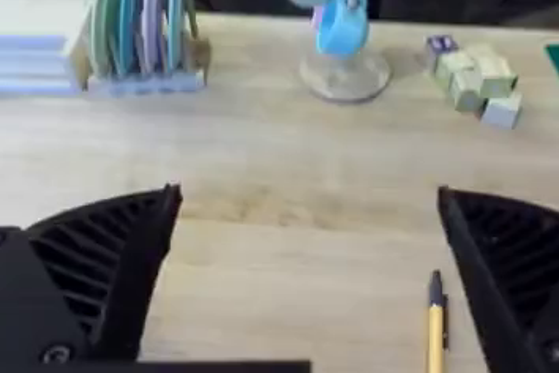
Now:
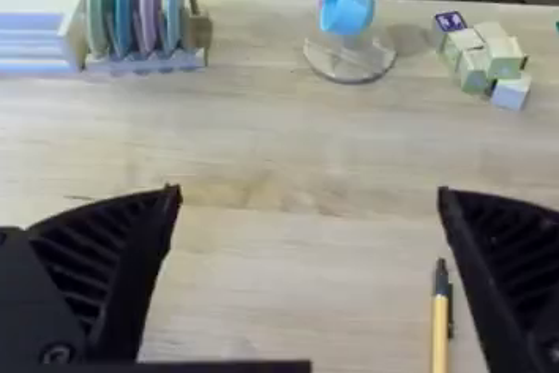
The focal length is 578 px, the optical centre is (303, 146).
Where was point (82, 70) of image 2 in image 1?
[85, 90]
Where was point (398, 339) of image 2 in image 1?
[395, 348]
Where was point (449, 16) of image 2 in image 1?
[441, 39]
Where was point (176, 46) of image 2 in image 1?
[176, 67]
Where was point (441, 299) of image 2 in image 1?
[436, 309]
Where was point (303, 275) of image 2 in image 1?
[301, 287]
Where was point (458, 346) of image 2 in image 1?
[454, 355]
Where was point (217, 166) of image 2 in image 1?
[216, 182]
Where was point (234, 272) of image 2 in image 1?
[233, 284]
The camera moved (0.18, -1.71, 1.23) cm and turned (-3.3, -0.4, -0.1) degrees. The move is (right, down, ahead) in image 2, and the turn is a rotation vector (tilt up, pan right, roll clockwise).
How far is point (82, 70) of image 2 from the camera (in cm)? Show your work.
Match in image 1: (85, 90)
Lens distortion: small
Corrected for the turn = (85, 90) rotated by (3.3, 0.4, 0.1) degrees = (88, 56)
Disparity in y = 56 - 70 = -14 px
Pixels from centre = 56 - 146 = -90 px
Depth = (focal length * move down - pixels from centre * move ahead) / disparity = (578 * (-1.71) - (-90) * 1.23) / (-14) = (-988.38 - (-110.7)) / (-14) = -877.68 / (-14) = 62.7 cm
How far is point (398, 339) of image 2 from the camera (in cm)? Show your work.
Match in image 1: (395, 348)
Lens distortion: small
Corrected for the turn = (395, 348) rotated by (3.3, 0.4, 0.1) degrees = (397, 312)
Disparity in y = 312 - 339 = -27 px
Pixels from centre = 312 - 146 = 166 px
Depth = (focal length * move down - pixels from centre * move ahead) / disparity = (578 * (-1.71) - 166 * 1.23) / (-27) = (-988.38 - 204.18) / (-27) = -1192.56 / (-27) = 44.2 cm
